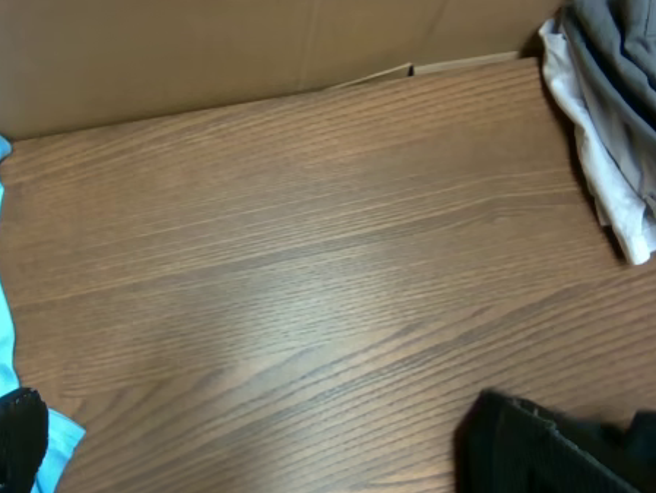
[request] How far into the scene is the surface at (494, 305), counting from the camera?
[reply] 469 mm
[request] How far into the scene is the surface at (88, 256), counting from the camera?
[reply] 415 mm
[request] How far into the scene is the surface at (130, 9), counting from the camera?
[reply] 339 mm
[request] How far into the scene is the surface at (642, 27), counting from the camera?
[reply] 470 mm
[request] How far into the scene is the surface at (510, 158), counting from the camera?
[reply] 519 mm
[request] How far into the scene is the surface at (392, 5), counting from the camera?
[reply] 439 mm
